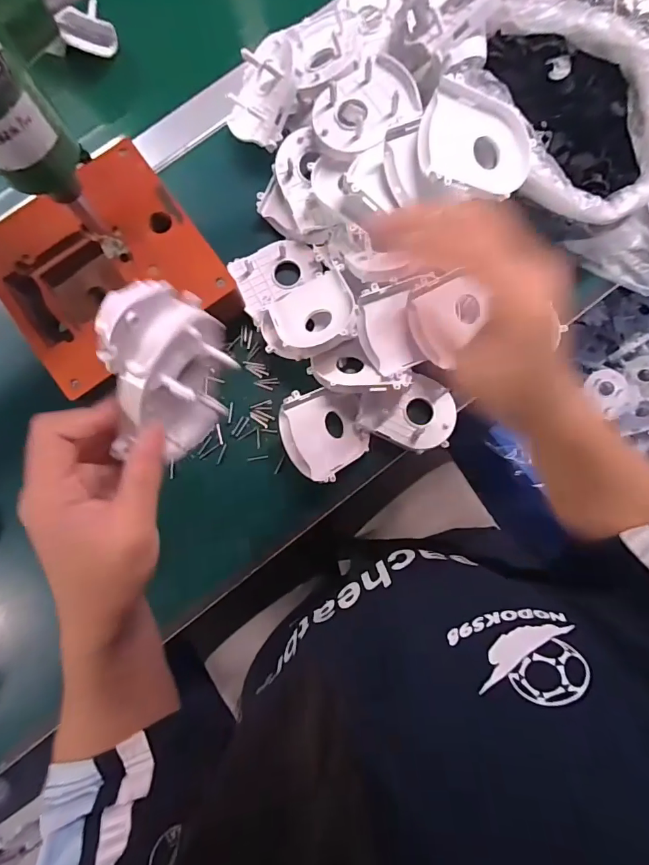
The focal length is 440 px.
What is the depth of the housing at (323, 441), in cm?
36.1
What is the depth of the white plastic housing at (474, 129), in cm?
31.8
